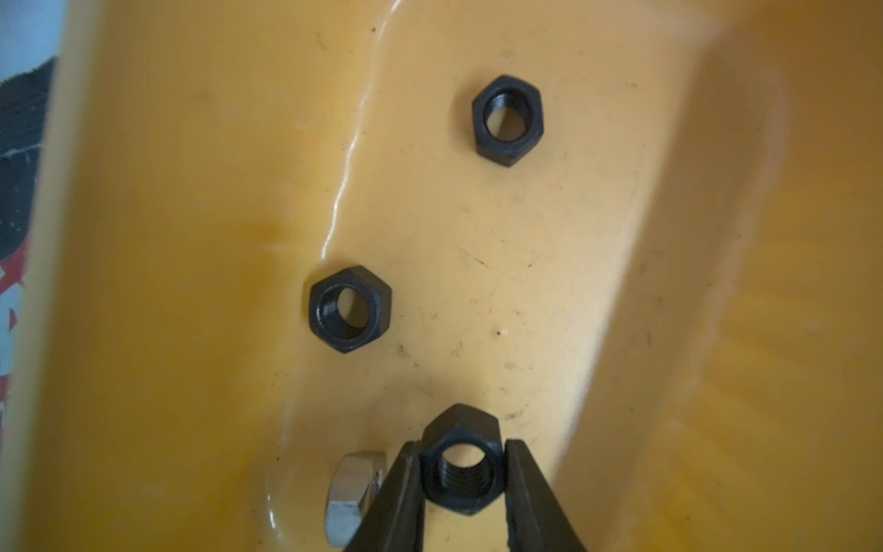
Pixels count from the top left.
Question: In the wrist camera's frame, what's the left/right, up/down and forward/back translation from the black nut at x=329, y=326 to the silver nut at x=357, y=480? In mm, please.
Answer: 11 millimetres to the right, 44 millimetres down and 7 millimetres back.

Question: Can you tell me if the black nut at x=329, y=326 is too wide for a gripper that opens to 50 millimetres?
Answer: No.

